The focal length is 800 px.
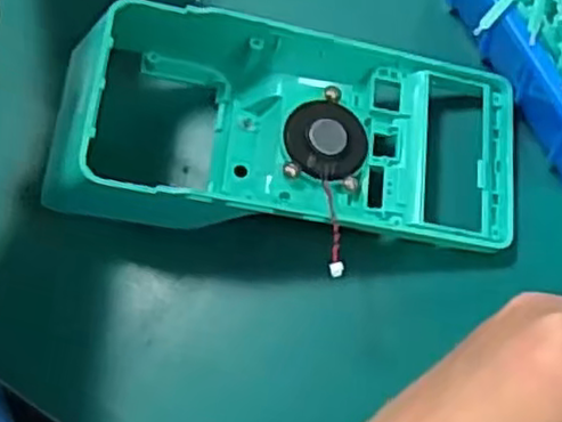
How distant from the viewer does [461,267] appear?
323 millimetres

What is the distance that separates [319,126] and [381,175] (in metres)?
0.03

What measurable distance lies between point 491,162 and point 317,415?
0.412ft

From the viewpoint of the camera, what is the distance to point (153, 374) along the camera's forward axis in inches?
12.60

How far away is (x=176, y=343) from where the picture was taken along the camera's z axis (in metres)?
0.32

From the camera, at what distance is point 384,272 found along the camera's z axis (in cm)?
32.2

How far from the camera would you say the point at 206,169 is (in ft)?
1.15

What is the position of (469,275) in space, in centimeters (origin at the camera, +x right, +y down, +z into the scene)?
(7.6, 2.6, 32.2)

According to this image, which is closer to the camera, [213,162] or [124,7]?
[124,7]

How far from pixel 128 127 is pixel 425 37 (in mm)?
138

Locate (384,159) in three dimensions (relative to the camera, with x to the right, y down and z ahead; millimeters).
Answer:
(42, -21, 322)

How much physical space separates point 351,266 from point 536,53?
108 mm

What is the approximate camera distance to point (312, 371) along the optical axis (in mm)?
318

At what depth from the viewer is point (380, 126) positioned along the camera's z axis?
1.082ft

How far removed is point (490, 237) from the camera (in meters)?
0.32

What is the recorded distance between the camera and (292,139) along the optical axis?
320mm

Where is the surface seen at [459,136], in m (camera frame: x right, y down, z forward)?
(0.076, -0.032, 0.340)

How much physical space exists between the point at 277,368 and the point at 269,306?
25mm

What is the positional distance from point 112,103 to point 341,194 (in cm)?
10.3
